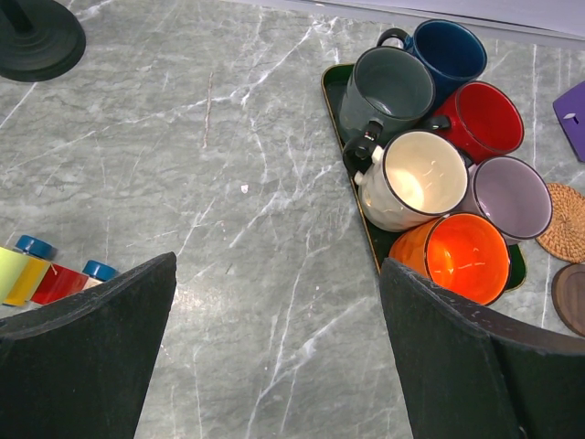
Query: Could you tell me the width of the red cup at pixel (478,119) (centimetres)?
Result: My estimate is 9.1 centimetres.
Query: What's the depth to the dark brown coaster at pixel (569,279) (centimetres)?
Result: The camera is 43.3 centimetres from the dark brown coaster at pixel (569,279).
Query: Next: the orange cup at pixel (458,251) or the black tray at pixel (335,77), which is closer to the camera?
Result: Should be the orange cup.
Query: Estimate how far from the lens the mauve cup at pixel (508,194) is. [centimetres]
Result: Its depth is about 39.5 centimetres.
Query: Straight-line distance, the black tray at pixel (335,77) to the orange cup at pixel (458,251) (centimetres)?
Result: That's roughly 25.8 centimetres.
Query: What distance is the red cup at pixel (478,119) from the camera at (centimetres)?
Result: The camera is 41.5 centimetres from the red cup at pixel (478,119).
